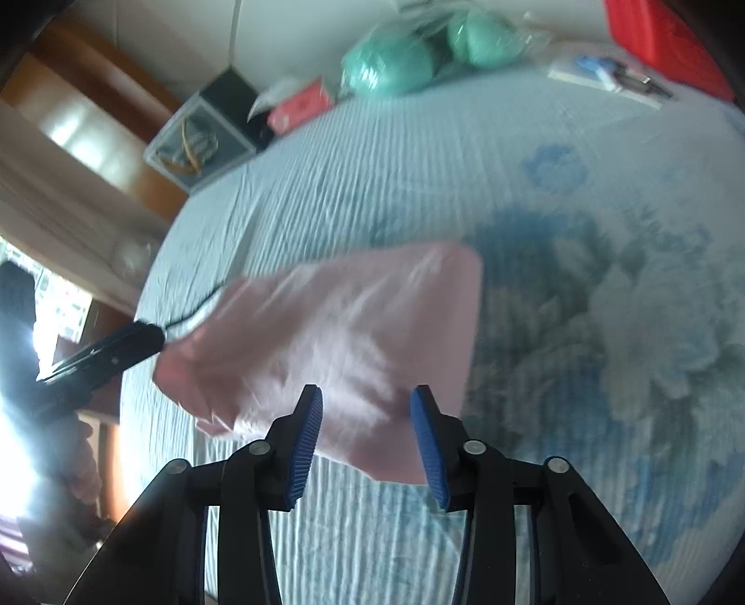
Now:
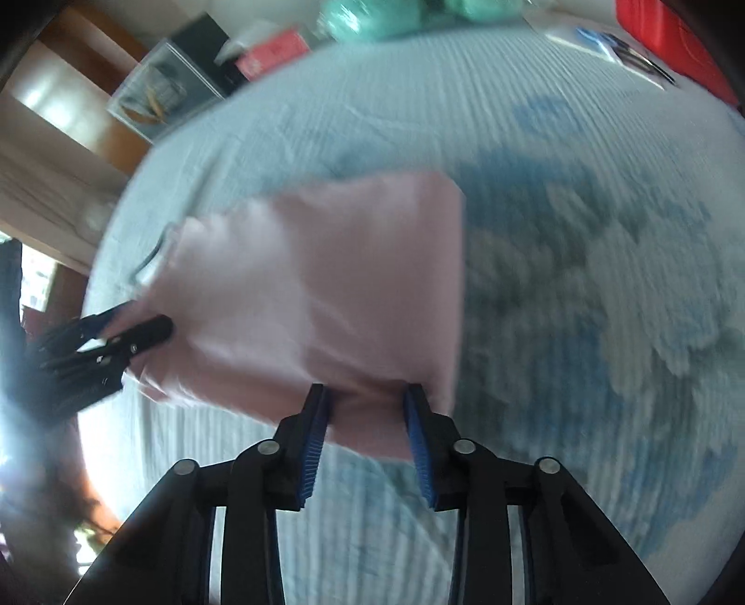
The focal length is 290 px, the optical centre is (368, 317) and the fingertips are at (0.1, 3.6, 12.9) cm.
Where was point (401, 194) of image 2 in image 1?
[428, 262]
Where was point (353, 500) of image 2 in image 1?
[391, 518]
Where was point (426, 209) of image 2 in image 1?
[448, 275]
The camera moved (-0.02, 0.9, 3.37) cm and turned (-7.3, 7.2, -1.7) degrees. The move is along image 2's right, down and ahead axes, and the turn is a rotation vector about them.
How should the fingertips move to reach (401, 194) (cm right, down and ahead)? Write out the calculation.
Match in image 1: (428, 262)
Lens distortion: too large to triangulate
Estimated depth ≈ 13.4 cm
Right of the camera ≈ 1.6 cm
Down from the camera ≈ -6.1 cm
Offset = (right, down, depth) - fingertips = (1.6, -6.1, 13.4) - (0.1, 3.6, 12.9) = (1.5, -9.7, 0.5) cm
If I closed now, would that point be between the fingertips? no
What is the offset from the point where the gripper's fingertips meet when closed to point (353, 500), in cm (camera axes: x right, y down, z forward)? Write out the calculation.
Match in image 1: (391, 518)
Lens distortion: too large to triangulate
Estimated depth ≈ 13.7 cm
Right of the camera ≈ -0.9 cm
Down from the camera ≈ 10.1 cm
Offset = (right, down, depth) - fingertips = (-0.9, 10.1, 13.7) - (0.1, 3.6, 12.9) = (-1.0, 6.5, 0.8) cm
If I closed now, would that point be between the fingertips? no
